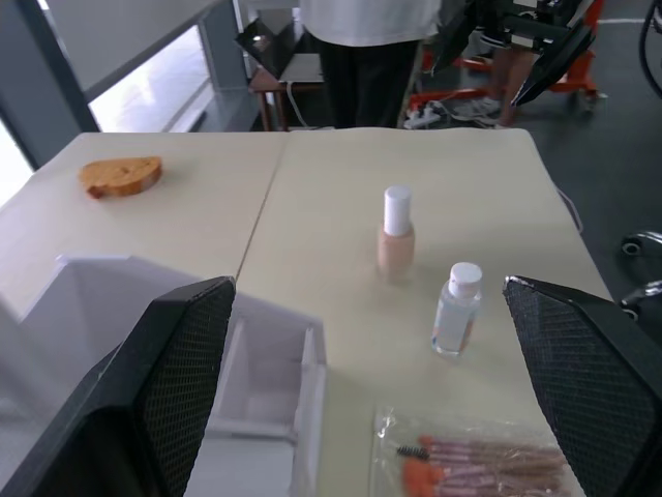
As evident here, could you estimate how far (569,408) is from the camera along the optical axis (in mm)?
75

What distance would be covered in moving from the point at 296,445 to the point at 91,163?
2.069 ft

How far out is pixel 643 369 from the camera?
0.198ft

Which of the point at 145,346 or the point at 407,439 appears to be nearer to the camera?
the point at 145,346

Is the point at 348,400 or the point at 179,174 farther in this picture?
the point at 179,174

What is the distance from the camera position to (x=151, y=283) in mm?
297

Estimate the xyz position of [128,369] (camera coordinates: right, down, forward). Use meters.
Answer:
(-0.030, 0.018, 0.061)

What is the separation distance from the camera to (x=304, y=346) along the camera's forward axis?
0.31 m

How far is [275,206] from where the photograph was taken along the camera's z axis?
57.1cm

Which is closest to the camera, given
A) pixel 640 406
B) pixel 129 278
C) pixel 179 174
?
pixel 640 406

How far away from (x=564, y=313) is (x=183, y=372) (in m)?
0.07

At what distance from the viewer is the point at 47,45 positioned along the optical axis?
90.9 centimetres

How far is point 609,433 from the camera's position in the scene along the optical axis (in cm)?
6.5

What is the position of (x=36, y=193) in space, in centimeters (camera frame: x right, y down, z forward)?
(-47.7, -8.7, 66.6)

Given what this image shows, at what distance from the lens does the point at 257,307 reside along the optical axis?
0.30 m

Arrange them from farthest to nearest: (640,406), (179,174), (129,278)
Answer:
(179,174) > (129,278) > (640,406)

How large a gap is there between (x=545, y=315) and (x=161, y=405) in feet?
0.24

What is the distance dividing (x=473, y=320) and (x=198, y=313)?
30.1 cm

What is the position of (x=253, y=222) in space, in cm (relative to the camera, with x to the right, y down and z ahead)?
(-10.1, -3.3, 54.9)

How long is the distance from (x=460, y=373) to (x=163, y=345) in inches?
13.20

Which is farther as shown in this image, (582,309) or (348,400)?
(348,400)

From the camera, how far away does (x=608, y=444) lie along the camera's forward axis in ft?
0.21

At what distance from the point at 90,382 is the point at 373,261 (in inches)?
16.38
